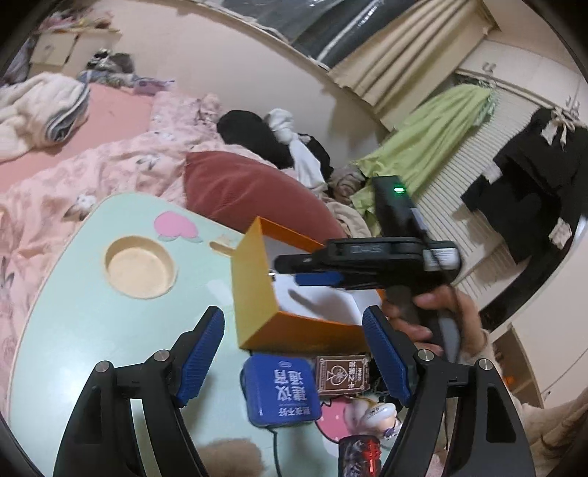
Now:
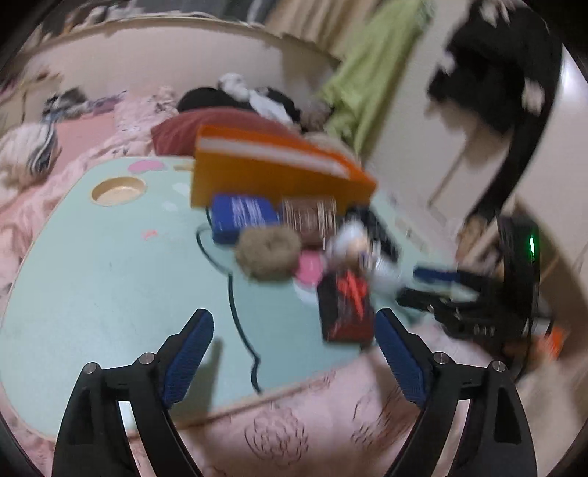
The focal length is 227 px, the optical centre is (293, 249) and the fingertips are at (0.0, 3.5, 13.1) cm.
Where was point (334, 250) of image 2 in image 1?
[363, 421]
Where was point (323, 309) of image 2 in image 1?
[342, 464]
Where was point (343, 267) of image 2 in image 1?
[367, 431]
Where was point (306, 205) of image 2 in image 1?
[340, 363]
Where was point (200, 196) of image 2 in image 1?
[245, 337]
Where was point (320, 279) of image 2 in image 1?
[344, 433]
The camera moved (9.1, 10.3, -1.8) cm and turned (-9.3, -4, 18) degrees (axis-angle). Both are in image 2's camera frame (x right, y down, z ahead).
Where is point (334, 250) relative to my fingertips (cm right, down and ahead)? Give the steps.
In image 1: (363, 421)
Lens distortion: too large to triangulate
Depth ≈ 20.0 cm
Right of the camera = (x − centre x) × depth ÷ focal length = (334 − 293) × 20.0 ÷ 227 = 3.6 cm
Down from the camera = (y − centre y) × depth ÷ focal length = (250 − 249) × 20.0 ÷ 227 = 0.1 cm
Offset = (right, down, depth) − fingertips = (3.6, 0.1, 20.0) − (0.0, 3.5, 13.1) = (3.6, -3.4, 6.9) cm
Between the fingers? no
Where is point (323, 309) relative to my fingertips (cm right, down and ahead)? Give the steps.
In image 1: (342, 464)
Lens distortion: too large to triangulate
Depth ≈ 17.2 cm
Right of the camera ≈ 2.3 cm
Down from the camera ≈ 4.7 cm
Offset = (right, down, depth) − fingertips = (2.3, 4.7, 17.2) − (0.0, 3.5, 13.1) = (2.3, 1.2, 4.1) cm
Between the fingers? no
